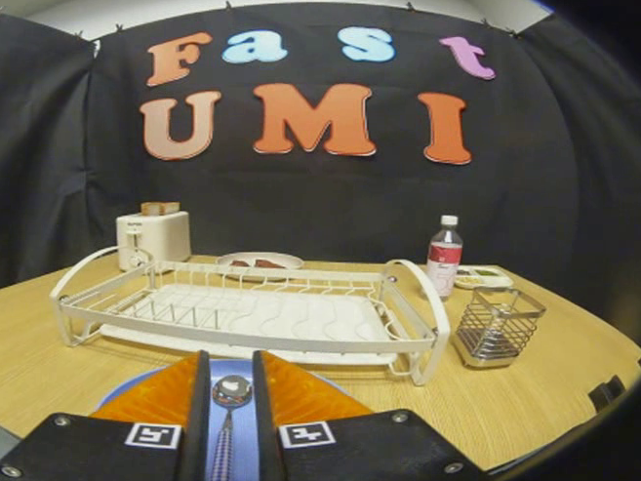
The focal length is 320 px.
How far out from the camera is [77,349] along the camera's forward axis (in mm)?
290

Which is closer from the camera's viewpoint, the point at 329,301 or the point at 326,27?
the point at 329,301

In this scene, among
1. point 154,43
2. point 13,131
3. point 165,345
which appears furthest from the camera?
point 154,43

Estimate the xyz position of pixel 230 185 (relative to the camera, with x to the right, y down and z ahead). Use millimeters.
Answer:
(-241, -174, 843)

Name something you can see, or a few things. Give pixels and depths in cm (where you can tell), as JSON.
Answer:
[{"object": "blue plate", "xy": [248, 443]}, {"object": "white dish rack", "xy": [252, 310], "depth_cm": 46.5}]

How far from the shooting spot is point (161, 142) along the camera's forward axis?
82.2 cm

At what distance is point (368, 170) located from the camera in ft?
2.735

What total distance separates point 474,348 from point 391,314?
0.153 metres

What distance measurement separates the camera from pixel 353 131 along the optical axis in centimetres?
81.7

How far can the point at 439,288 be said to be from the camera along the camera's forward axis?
0.555 m

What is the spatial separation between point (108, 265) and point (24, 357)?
44.2cm

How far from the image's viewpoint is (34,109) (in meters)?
0.616

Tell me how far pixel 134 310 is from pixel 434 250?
515 millimetres

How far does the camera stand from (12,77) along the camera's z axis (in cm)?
49.3

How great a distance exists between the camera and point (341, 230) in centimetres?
86.0

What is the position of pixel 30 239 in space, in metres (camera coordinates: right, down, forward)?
(-0.877, -0.008, 0.687)

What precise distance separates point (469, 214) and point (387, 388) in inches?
27.76

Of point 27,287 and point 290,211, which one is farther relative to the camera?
point 290,211
